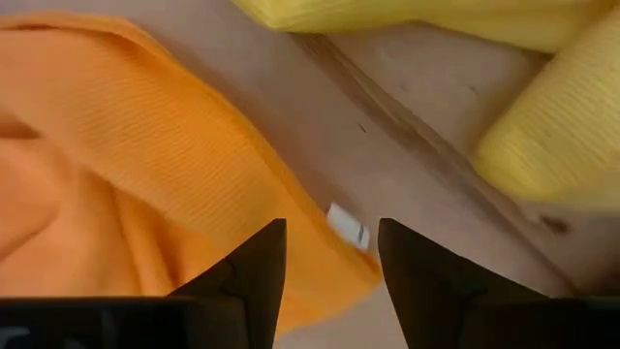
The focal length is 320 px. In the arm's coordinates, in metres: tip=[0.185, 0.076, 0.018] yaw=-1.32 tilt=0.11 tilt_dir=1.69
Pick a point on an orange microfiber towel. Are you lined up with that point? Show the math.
Orange microfiber towel: at (145, 178)
Where the gripper would land: (341, 187)
Gap right in the image ≈ -0.080 m
Gap up in the image ≈ 0.008 m
Image right, in the arm's axes = (cos(yaw), sin(yaw)) = (cos(-1.32), sin(-1.32)) = (0.248, -0.969)
Image up, in the arm's axes = (-sin(yaw), cos(yaw)) = (0.969, 0.248)
Move = gap right × image right + gap up × image up = -0.080 × (0.248, -0.969) + 0.008 × (0.969, 0.248) = (-0.012, 0.080) m
Goal = tip + move = (0.185, 0.076) + (-0.012, 0.080) = (0.173, 0.156) m
Length of the move = √((-0.012)² + 0.080²) = 0.081 m
Lined up (within 0.02 m)? 0.081 ≥ 0.02, so no
